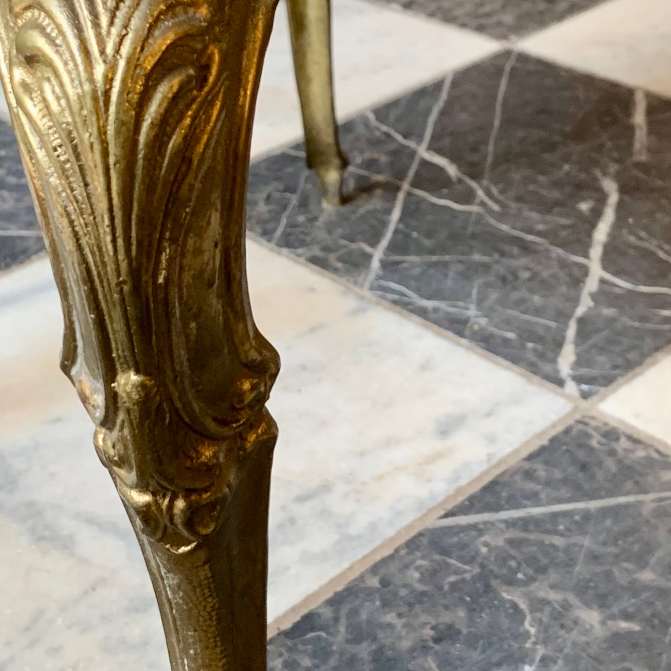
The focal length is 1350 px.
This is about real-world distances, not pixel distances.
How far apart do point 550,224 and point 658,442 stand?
10.6 inches

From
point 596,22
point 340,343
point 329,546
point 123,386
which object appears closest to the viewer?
point 123,386

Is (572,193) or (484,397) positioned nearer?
(484,397)

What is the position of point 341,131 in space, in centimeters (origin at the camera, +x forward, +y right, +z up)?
(120, 0, 18)

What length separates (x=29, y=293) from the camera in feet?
3.28

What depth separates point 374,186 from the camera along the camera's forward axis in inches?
44.1

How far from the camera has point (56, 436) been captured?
858mm

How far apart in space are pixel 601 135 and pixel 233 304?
0.84 metres

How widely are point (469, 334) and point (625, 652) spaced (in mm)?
299

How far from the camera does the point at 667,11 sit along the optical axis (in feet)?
4.61

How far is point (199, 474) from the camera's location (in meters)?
0.40

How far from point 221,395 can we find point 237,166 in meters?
0.07

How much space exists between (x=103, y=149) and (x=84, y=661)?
416 millimetres

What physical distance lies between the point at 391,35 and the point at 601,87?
0.78ft

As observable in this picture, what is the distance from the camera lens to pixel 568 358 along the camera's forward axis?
36.0 inches

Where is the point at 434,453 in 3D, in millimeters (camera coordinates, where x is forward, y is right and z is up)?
(835, 61, -73)

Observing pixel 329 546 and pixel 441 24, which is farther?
pixel 441 24

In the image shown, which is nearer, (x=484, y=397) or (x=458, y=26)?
(x=484, y=397)

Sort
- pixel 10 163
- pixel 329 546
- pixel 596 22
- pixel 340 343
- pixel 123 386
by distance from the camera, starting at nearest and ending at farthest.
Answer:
pixel 123 386 < pixel 329 546 < pixel 340 343 < pixel 10 163 < pixel 596 22

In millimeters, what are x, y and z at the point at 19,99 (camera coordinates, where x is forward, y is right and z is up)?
(365, -86, 64)

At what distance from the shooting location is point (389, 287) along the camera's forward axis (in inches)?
39.1

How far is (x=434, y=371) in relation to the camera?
35.6 inches

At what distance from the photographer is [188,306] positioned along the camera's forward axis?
378mm
